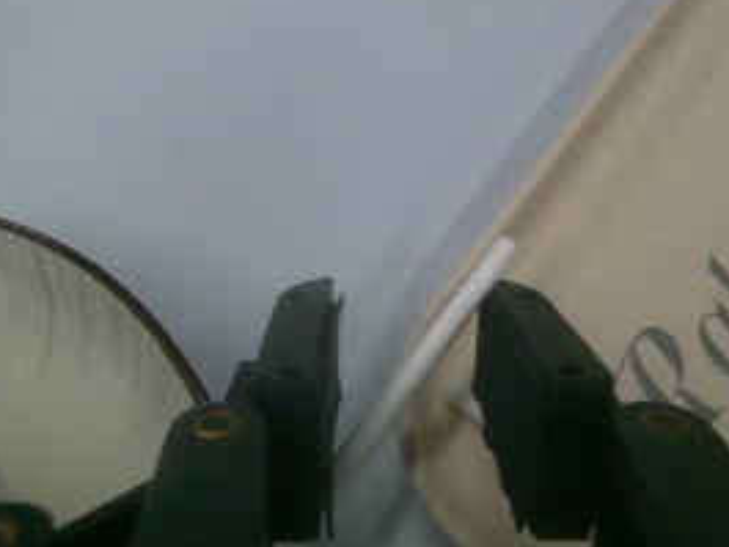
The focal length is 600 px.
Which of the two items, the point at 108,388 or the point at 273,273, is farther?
the point at 273,273

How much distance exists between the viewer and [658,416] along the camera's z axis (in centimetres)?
6.9

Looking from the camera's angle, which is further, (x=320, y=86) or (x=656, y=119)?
(x=320, y=86)

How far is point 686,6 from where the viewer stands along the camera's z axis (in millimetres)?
152

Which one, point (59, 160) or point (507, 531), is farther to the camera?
point (59, 160)

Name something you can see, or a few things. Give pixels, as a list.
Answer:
- chopstick (425, 361)

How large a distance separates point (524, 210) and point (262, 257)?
63 mm

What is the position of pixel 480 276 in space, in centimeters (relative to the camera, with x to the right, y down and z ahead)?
(1.9, 0.0, 10.0)

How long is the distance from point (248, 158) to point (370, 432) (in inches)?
3.61

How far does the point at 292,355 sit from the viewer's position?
7.9cm

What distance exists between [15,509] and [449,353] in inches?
3.21

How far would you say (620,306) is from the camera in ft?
0.42

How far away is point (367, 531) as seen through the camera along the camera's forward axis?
0.12 meters

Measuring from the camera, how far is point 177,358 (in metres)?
0.10

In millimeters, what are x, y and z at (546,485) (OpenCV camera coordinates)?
(22, 26, 73)

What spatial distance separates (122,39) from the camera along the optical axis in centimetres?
18.0

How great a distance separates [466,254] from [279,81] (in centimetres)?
7.4

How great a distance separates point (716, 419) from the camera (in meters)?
0.12
